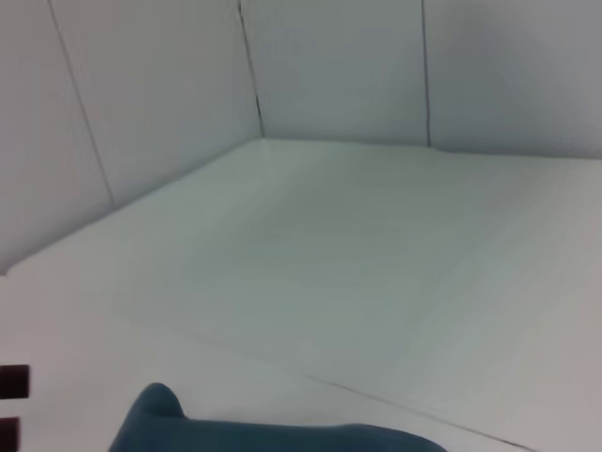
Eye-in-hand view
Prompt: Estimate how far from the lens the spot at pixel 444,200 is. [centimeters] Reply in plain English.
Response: The estimated depth of the spot at pixel 444,200 from the camera is 79.3 cm.

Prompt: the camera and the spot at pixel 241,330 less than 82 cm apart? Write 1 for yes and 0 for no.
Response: 1

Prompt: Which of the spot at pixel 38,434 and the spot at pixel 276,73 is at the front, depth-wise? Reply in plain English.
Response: Of the spot at pixel 276,73 and the spot at pixel 38,434, the one nearer the lens is the spot at pixel 38,434.

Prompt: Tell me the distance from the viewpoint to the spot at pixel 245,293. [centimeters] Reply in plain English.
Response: The z-distance from the camera to the spot at pixel 245,293 is 64.9 cm.

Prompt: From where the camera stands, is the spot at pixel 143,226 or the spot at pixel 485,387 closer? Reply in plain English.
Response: Between the spot at pixel 143,226 and the spot at pixel 485,387, the one more in the foreground is the spot at pixel 485,387.

